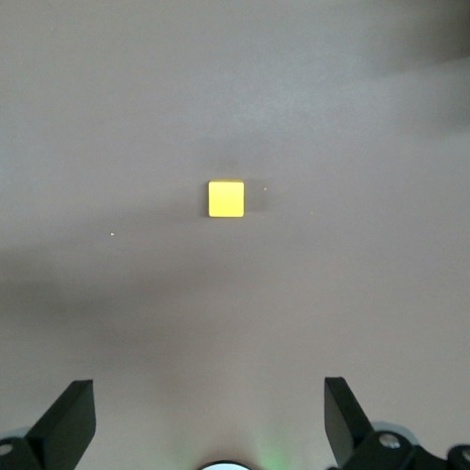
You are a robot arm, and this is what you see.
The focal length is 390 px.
The small yellow block: how wide in inches? Tell me briefly.
About 2 inches.
How far is the small yellow block from where the picture was taken in inches? Tell me briefly.
Approximately 22 inches.
